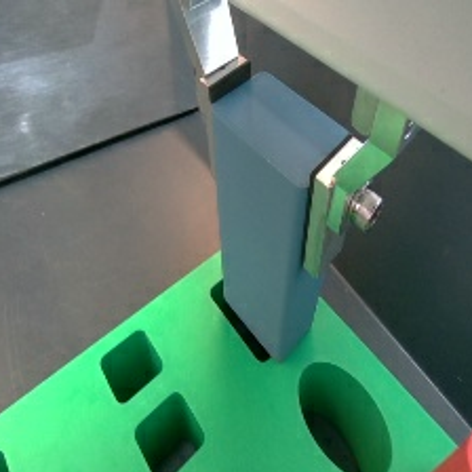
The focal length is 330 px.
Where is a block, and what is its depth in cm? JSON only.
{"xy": [270, 142], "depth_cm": 11.8}
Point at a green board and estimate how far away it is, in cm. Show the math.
Position in the image: (169, 426)
Endpoints: (24, 397), (409, 397)
Size in pixels = 409 - 24 = 385 px
Physical size ≈ 20.6 cm
Distance from the camera = focal length * physical size / size in pixels = 330 * 20.6 / 385 = 17.7 cm
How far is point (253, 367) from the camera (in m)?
0.187
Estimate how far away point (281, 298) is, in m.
0.151
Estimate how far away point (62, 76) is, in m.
0.346
